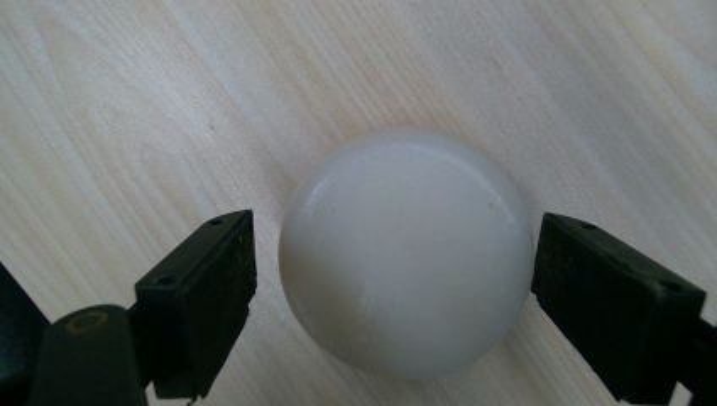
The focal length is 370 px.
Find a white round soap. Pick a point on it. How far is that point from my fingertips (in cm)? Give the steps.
Where the fingertips would meet: pixel (386, 224), depth ~ 11.2 cm
White round soap: pixel (406, 239), depth ~ 8.8 cm
Forward = object depth - fingertip depth = 8.8 - 11.2 = -2.4 cm
Right of the fingertips ~ 0.3 cm
Down from the fingertips ~ 0.2 cm
Distance = sqrt(forward**2 + right**2 + down**2) = sqrt((-2.4)**2 + 0.3**2 + 0.2**2) = 2.4 cm
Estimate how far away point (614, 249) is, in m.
0.073
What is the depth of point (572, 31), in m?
0.112
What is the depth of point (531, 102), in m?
0.116
